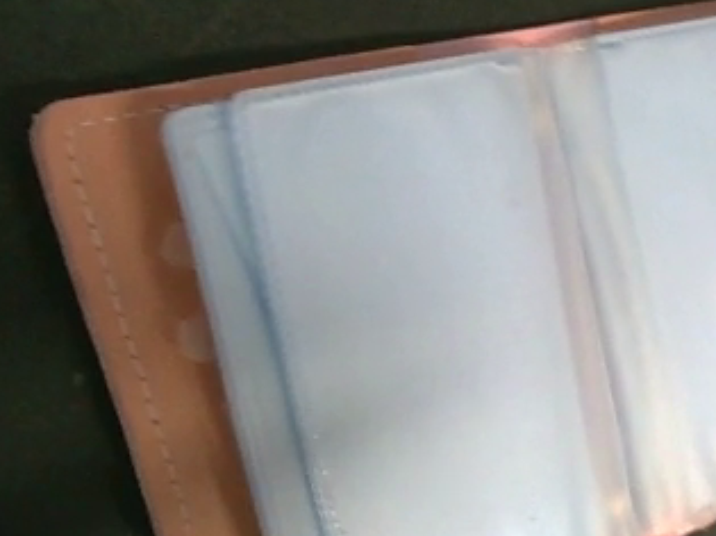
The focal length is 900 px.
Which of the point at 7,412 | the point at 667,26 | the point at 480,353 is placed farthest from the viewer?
the point at 667,26

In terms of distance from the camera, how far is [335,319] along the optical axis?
0.419 feet

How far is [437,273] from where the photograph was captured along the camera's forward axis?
0.137 meters

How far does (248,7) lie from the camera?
13.5 cm

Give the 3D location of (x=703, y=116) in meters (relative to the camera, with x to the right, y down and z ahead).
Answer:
(0.065, -0.029, 0.164)

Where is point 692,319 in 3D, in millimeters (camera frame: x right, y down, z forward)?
(63, 10, 163)

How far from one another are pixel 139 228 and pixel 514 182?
0.060 meters

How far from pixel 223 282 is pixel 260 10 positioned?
0.141 feet

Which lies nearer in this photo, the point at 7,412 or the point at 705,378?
the point at 7,412

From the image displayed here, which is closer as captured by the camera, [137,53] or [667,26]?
[137,53]

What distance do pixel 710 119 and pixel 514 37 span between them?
4.2cm

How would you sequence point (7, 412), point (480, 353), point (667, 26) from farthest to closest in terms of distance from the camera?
point (667, 26) > point (480, 353) > point (7, 412)

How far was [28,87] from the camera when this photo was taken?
0.397ft

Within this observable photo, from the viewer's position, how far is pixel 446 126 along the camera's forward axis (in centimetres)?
13.8

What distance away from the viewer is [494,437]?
0.142 m

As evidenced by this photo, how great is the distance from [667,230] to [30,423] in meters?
0.111

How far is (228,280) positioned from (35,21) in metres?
0.041

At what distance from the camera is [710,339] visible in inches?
6.49

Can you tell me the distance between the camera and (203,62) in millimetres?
132

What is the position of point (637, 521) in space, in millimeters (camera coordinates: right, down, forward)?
(52, 47, 160)

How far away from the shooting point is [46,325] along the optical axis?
0.121 m
